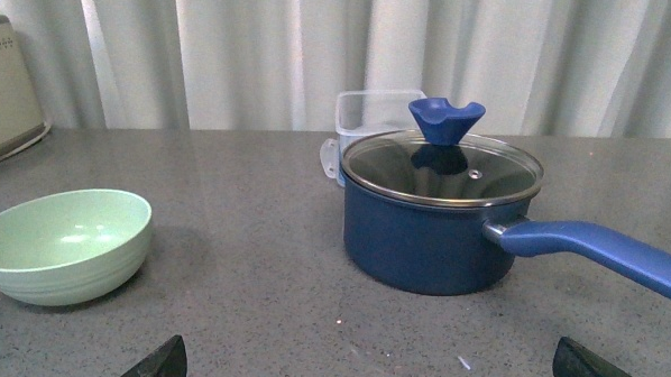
Along the approach vector, what's the offset from the TCP to the pot @ [438, 224]? No need to be exact. Answer: The forward distance from the fingertips along the gripper's axis to the pot @ [438, 224] is 220 mm.
In which lateral direction, left or right, does the pot @ [438, 224] sit relative to the gripper? Answer: To grasp the pot @ [438, 224], the jaws have to slide right.
